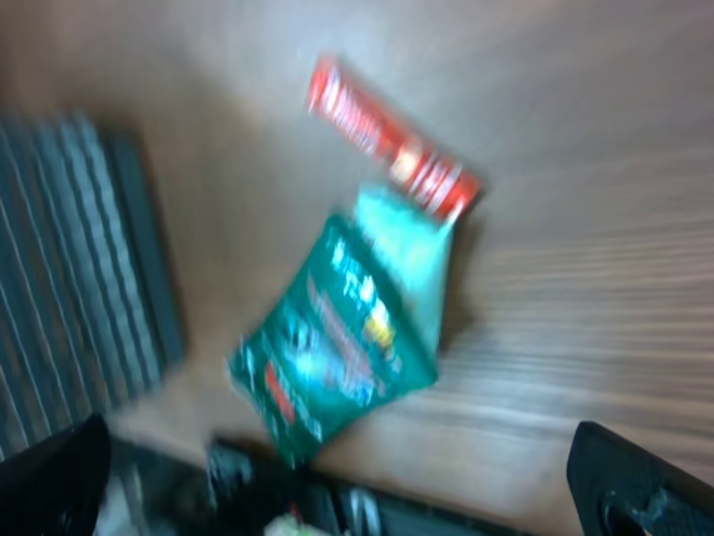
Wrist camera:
Ignoring sideways offset, the packet seen at 335,356 is ahead of the fingertips along the approach axis by 10 inches.
